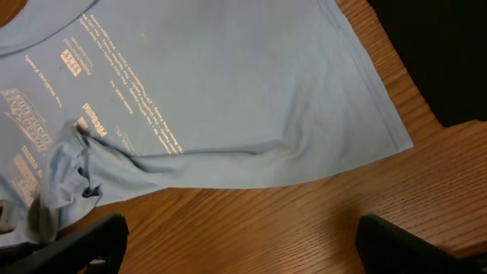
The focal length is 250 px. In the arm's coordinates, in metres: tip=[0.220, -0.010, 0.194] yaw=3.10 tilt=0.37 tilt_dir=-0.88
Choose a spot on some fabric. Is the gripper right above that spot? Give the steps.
Fabric: at (221, 93)
Spot straight below the gripper: (286, 140)
Offset right in the picture ≈ -0.081 m
Offset up in the picture ≈ 0.053 m
Picture right, in the arm's axes = (cos(yaw), sin(yaw)) = (cos(3.10), sin(3.10)) = (-0.999, 0.042)
Picture up, in the arm's axes = (-sin(yaw), cos(yaw)) = (-0.042, -0.999)
Move = offset right × picture right + offset up × picture up = -0.081 × (-0.999, 0.042) + 0.053 × (-0.042, -0.999) = (0.079, -0.056) m
Goal = tip + move = (0.220, -0.010) + (0.079, -0.056) = (0.299, -0.066) m
Distance to move = √(0.079² + (-0.056)²) = 0.097 m
Lined up (within 0.02 m)? 0.097 ≥ 0.02, so no
